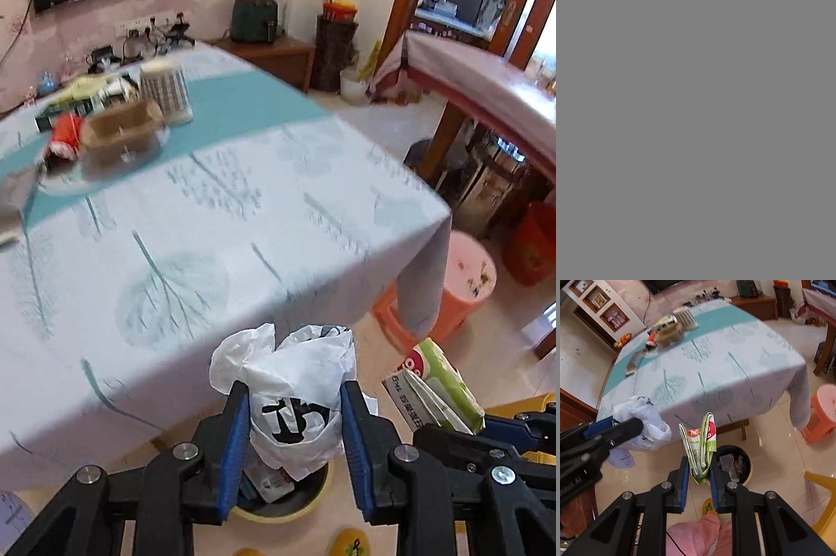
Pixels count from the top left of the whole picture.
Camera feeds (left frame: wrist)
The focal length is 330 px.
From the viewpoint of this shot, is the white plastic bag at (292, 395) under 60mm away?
No
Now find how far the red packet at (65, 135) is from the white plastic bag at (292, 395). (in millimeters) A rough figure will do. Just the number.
411
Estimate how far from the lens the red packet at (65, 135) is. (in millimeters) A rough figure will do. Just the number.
320
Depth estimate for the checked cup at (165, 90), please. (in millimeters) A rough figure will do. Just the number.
348
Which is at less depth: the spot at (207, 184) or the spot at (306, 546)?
spot at (207, 184)
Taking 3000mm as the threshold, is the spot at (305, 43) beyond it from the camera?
No
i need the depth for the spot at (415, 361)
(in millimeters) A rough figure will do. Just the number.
161
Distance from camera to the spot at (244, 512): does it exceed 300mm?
Yes
